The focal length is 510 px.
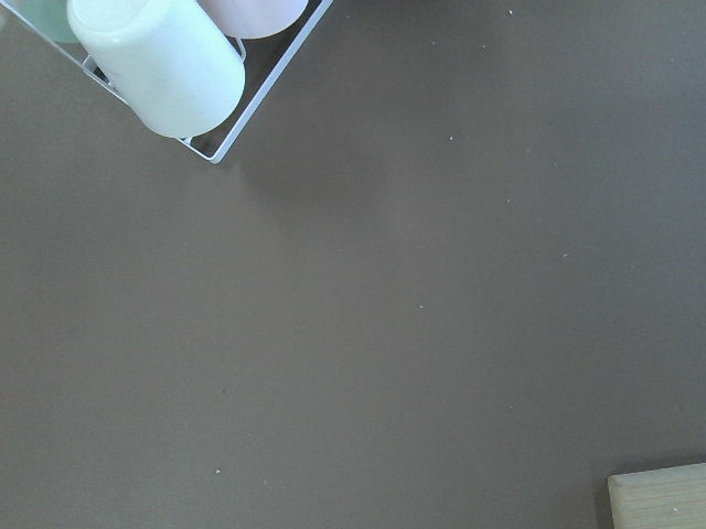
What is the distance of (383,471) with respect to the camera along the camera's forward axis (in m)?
0.394

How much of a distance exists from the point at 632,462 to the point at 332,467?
22.7 centimetres

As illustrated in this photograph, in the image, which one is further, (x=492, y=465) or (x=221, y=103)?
(x=492, y=465)

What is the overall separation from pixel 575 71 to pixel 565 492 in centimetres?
32.4

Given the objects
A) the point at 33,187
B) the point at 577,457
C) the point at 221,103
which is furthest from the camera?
the point at 33,187

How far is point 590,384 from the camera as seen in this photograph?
1.280 feet

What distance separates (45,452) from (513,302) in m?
0.387

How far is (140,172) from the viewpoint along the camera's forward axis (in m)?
0.411

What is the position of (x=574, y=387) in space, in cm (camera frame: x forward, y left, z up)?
(39.1, -16.8, -9.1)

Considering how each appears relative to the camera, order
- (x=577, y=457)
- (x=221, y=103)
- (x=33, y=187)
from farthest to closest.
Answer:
(x=33, y=187)
(x=577, y=457)
(x=221, y=103)

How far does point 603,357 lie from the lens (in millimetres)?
390

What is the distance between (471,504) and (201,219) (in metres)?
0.304

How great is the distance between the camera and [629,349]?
1.279 ft

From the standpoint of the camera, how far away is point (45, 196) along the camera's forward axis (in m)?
0.413

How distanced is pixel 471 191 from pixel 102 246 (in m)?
0.296

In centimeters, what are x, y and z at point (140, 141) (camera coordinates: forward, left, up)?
(41.2, 17.1, 10.1)

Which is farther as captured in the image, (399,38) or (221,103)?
(399,38)

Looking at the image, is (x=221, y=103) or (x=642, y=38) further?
(x=642, y=38)

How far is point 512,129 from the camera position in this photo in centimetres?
40.0

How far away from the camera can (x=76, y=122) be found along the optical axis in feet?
1.359

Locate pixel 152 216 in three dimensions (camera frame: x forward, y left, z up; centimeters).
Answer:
(40.9, 16.0, 4.1)

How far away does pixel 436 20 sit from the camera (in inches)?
15.95

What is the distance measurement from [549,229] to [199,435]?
316 mm
